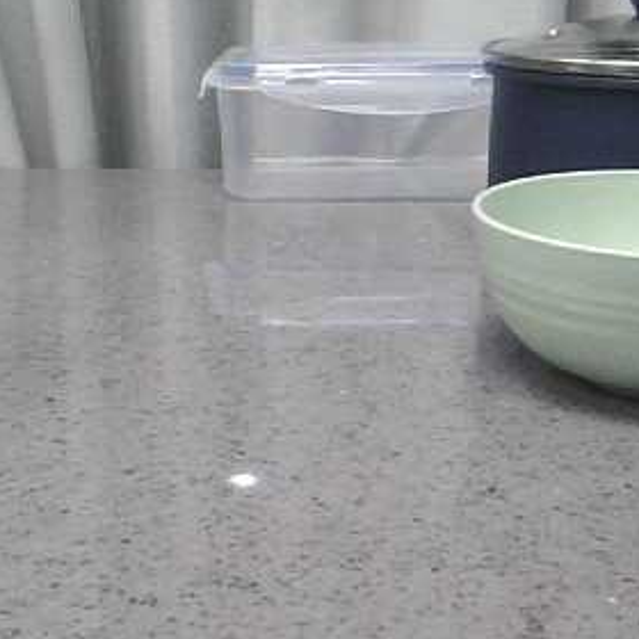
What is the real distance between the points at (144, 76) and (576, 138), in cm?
38.2
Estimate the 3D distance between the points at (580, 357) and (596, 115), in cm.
18.4
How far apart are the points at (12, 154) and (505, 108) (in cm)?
37.2
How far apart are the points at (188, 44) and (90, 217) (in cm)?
13.3
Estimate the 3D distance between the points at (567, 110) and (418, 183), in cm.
30.4
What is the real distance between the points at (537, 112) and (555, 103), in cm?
1.3
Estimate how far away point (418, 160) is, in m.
0.78
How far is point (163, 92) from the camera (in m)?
0.76
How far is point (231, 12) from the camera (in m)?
0.81
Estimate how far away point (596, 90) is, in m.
0.47
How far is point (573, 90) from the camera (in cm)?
48.2
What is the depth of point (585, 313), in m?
0.33
